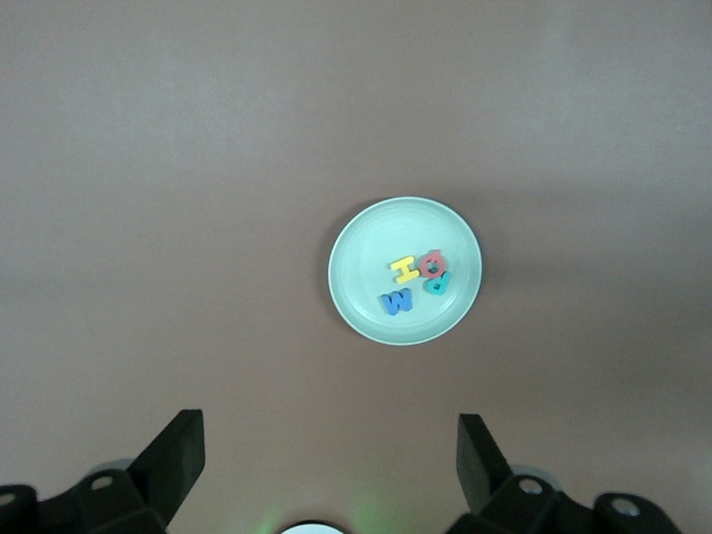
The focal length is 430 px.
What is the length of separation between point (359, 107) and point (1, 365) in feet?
1.958

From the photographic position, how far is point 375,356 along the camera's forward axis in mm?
616

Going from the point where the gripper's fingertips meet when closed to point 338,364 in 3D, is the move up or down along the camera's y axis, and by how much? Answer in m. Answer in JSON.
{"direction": "down", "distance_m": 0.070}

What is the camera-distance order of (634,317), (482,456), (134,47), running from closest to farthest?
(482,456), (134,47), (634,317)

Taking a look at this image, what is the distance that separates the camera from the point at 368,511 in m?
0.687

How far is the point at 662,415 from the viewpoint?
26.35 inches

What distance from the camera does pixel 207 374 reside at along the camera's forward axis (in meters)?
0.610

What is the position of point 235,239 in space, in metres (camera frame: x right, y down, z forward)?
(-0.161, -0.042, 0.560)

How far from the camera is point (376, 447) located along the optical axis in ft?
2.154

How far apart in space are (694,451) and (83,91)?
1.017 metres

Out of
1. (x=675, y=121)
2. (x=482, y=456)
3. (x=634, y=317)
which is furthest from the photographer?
(x=634, y=317)

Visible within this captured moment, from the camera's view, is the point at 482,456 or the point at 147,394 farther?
the point at 147,394

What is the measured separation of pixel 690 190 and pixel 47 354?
903 mm

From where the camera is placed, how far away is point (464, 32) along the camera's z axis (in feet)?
1.664

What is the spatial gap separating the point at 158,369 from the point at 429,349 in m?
0.385

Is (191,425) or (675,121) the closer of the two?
(191,425)

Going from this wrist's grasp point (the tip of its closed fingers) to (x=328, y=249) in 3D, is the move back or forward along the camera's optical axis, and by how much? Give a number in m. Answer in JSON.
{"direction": "forward", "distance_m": 0.407}

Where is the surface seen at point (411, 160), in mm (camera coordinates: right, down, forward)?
(65, -140, 545)

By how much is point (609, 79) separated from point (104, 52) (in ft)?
1.987

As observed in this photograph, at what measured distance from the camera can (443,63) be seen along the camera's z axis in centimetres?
51.6

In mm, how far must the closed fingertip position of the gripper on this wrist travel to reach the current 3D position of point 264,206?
428

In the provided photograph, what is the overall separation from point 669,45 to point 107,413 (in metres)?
0.890

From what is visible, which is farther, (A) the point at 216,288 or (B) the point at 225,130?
(A) the point at 216,288

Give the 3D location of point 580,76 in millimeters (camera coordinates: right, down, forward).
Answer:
(272, -241, 527)

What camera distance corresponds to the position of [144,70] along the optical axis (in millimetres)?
500

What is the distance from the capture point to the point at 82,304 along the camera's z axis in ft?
1.878

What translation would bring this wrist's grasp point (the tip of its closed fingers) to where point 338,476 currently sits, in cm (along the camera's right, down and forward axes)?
(-2.2, 25.6, 50.3)
